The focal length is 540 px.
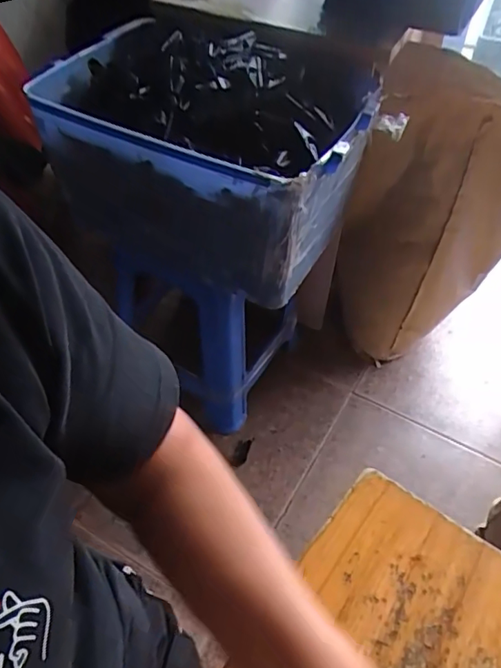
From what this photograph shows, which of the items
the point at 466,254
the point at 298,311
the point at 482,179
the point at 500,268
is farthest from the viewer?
the point at 500,268

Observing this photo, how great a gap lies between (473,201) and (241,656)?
3.293 feet

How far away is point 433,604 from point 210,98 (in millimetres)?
688

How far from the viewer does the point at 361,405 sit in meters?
1.325

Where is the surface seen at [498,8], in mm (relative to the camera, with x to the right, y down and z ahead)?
(946, -1242, 2078)

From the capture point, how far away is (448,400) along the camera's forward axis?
4.429 feet

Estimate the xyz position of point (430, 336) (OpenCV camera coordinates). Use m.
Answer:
(0.466, 0.007, 1.406)

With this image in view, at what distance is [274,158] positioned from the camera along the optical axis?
779 millimetres

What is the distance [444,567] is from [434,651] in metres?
0.053

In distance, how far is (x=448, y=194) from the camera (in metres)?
1.080

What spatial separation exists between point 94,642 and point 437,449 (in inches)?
42.29

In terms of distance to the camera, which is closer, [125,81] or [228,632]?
[228,632]

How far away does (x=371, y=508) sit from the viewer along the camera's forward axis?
38.3cm

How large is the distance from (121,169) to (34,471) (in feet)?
2.174

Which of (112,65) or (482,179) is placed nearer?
(112,65)

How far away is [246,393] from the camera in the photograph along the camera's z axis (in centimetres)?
123.2

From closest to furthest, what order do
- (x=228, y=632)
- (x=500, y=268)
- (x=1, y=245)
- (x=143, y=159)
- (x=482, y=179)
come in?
(x=1, y=245) → (x=228, y=632) → (x=143, y=159) → (x=482, y=179) → (x=500, y=268)

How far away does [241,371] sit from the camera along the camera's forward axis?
114.4cm

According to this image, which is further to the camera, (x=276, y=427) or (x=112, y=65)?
(x=276, y=427)

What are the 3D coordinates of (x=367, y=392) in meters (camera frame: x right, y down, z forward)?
(0.289, 0.145, 1.341)

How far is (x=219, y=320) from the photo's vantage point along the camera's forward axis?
39.07 inches

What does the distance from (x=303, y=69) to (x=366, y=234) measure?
2.011ft

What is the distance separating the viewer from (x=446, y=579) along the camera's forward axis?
357 mm
